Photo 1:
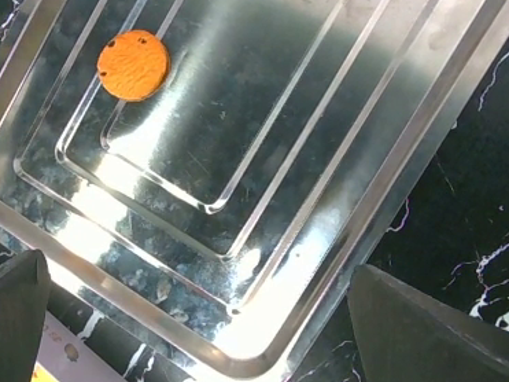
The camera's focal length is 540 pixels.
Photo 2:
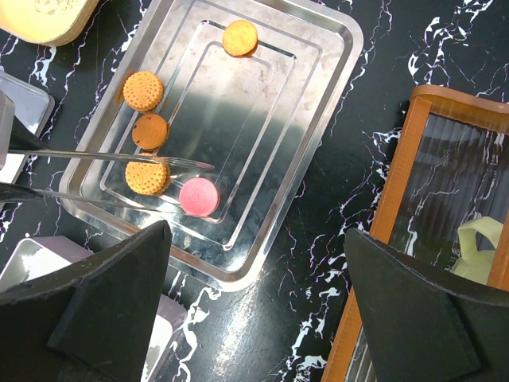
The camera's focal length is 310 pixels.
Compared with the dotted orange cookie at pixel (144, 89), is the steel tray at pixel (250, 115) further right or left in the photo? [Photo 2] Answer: right
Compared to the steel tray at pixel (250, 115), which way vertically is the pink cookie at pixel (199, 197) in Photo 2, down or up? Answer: down
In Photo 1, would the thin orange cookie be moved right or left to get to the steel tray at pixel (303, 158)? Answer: right
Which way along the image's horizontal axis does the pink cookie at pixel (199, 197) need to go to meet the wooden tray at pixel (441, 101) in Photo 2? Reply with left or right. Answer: right
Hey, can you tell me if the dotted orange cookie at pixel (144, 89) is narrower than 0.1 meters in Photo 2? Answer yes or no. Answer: yes
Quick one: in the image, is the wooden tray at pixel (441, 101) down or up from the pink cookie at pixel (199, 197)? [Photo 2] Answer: up
